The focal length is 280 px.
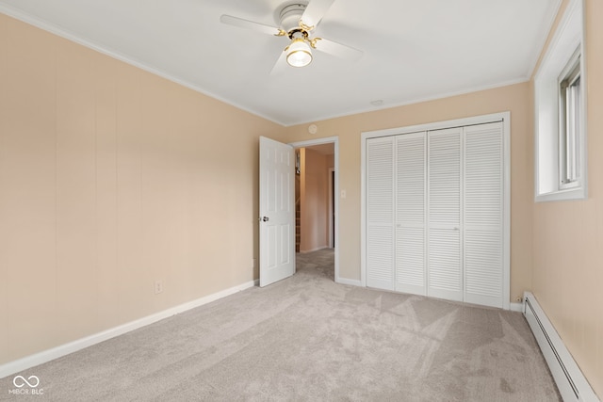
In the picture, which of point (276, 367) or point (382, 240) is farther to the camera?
point (382, 240)

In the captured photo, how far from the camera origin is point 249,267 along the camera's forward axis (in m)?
3.82

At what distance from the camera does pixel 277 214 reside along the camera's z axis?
4.09 metres

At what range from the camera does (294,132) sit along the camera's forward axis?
14.7ft

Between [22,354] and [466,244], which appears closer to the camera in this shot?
[22,354]

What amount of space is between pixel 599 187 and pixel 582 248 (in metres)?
0.40

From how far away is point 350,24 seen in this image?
6.63 feet

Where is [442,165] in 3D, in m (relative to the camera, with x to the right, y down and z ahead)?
(1.64, -0.42, 3.32)

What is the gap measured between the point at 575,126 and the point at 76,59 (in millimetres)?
3805

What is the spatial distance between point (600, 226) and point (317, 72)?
2.32 meters

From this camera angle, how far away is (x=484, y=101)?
310cm

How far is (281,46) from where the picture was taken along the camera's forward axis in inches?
90.8

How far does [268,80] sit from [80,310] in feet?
8.54

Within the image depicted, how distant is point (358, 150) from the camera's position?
12.7 feet

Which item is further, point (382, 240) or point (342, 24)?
point (382, 240)

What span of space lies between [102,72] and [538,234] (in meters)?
4.02

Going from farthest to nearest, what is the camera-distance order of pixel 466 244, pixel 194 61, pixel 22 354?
pixel 466 244
pixel 194 61
pixel 22 354

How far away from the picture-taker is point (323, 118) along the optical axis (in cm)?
416

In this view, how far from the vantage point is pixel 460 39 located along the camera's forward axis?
220 cm

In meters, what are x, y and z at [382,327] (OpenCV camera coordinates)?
(0.73, 1.13, 2.56)

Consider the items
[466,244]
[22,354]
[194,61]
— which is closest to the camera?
[22,354]

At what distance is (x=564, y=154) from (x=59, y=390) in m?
3.95

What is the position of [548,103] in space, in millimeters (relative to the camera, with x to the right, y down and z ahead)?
(2141, -848, 2465)
